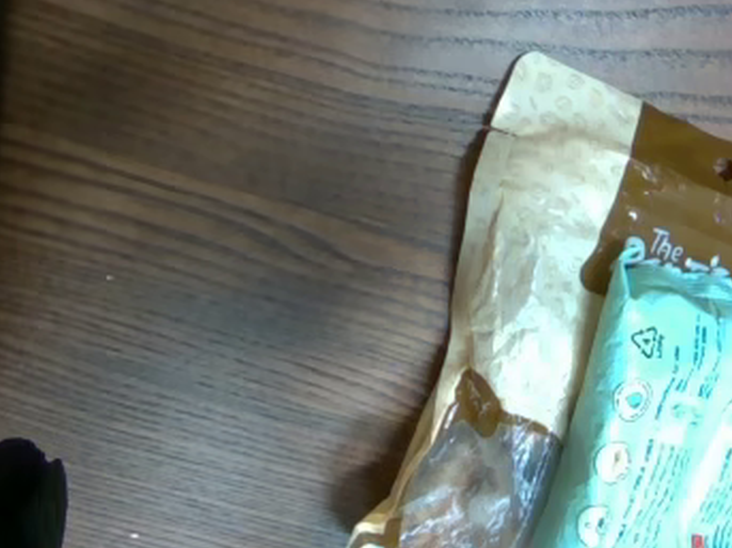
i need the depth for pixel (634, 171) 0.212 m
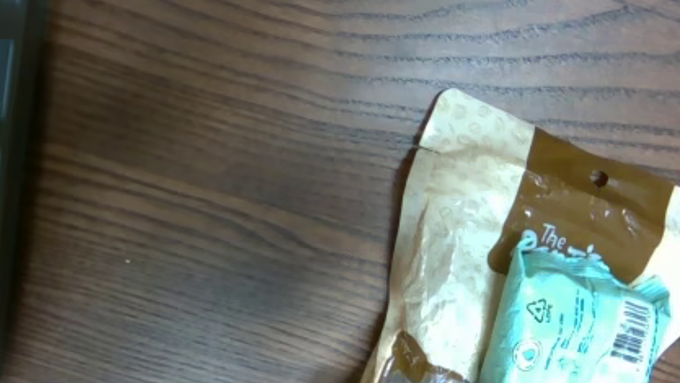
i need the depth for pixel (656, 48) 0.223 m
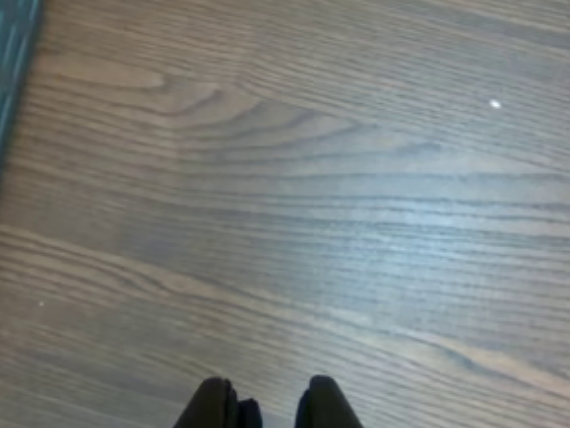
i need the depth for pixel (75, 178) 0.413 m
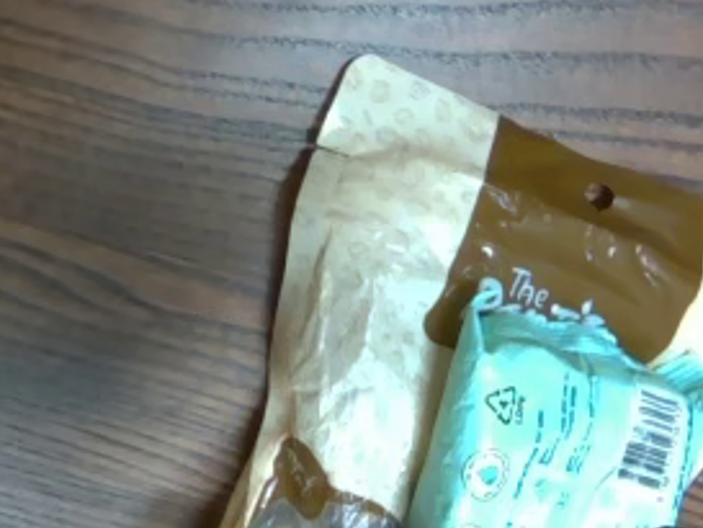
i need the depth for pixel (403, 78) 0.228 m
